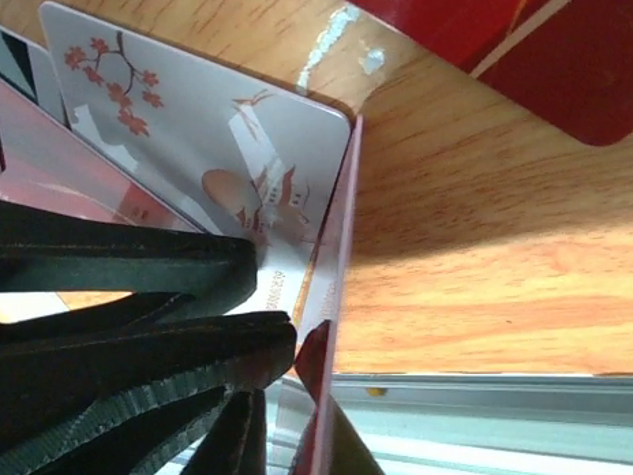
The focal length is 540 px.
* **distance camera to point (x=42, y=32) (mm):** 86
* **distance camera to point (x=493, y=457) (mm):** 152
* **distance camera to point (x=493, y=258) (mm):** 91
* **distance camera to point (x=175, y=433) (mm):** 97
